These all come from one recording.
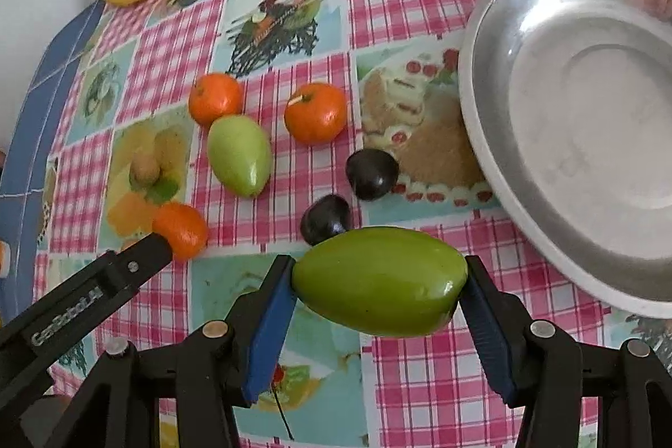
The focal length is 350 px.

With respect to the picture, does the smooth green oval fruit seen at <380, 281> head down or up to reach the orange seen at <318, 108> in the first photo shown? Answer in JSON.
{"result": "up"}
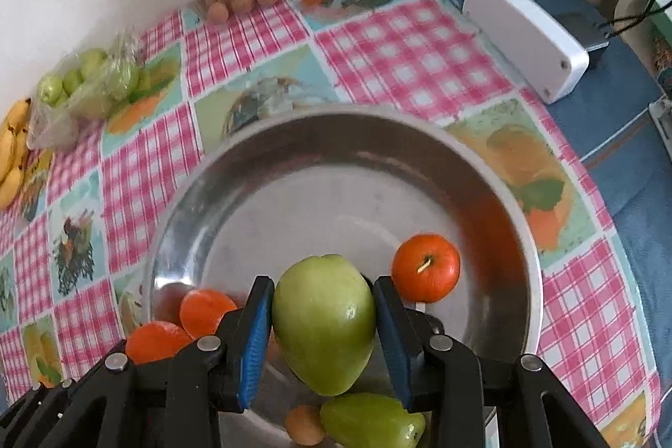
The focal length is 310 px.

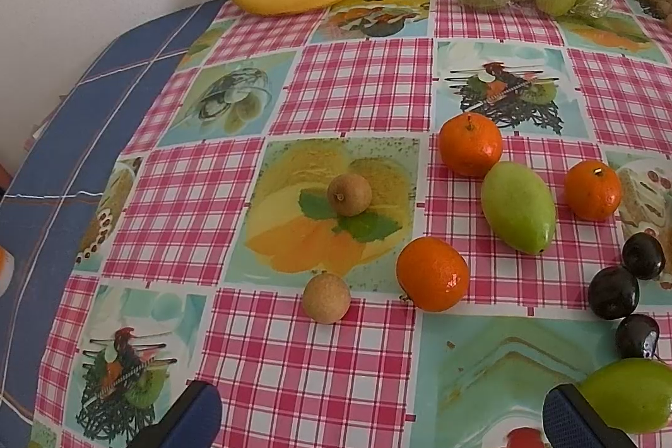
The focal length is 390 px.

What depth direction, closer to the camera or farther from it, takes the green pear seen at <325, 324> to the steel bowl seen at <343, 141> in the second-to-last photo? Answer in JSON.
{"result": "farther"}
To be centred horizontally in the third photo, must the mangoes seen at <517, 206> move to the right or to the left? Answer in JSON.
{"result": "left"}
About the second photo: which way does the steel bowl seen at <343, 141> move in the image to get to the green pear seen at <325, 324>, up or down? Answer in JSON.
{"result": "down"}
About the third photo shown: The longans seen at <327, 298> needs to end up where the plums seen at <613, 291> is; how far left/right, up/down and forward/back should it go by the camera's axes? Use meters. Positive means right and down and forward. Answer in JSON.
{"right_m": 0.142, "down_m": -0.003, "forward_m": -0.023}
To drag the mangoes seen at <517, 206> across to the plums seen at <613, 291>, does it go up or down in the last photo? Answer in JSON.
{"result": "down"}
